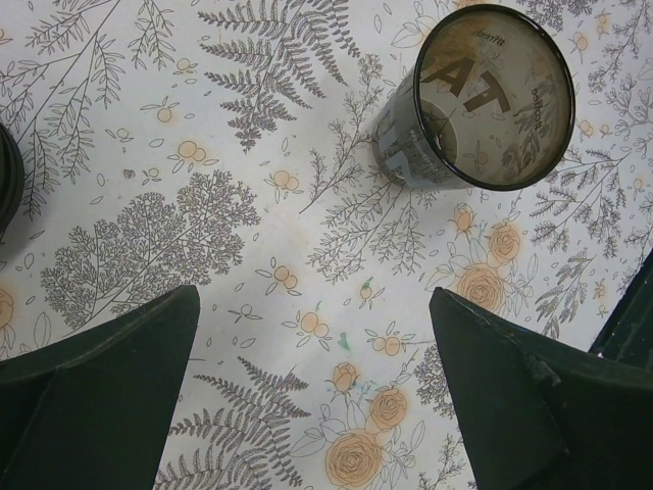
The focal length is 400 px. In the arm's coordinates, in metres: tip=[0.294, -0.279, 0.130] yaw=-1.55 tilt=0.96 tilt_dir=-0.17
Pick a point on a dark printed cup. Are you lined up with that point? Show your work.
Dark printed cup: pixel (482, 112)
Spot straight below the gripper: (272, 286)
Gap right in the picture ≈ 0.125 m
Gap up in the picture ≈ 0.110 m
Picture right, in the arm's axes = (cos(yaw), sin(yaw)) = (cos(-1.55), sin(-1.55)) = (0.021, -1.000)
Picture up, in the arm's axes = (-sin(yaw), cos(yaw)) = (1.000, 0.021)
Move = gap right · picture right + gap up · picture up = 0.125 · (0.021, -1.000) + 0.110 · (1.000, 0.021) = (0.113, -0.123) m
New position = tip + move = (0.294, -0.279) + (0.113, -0.123) = (0.407, -0.402) m
Length of the move = √(0.113² + (-0.123)²) = 0.167 m
Lined up (within 0.02 m)? 0.167 ≥ 0.02, so no
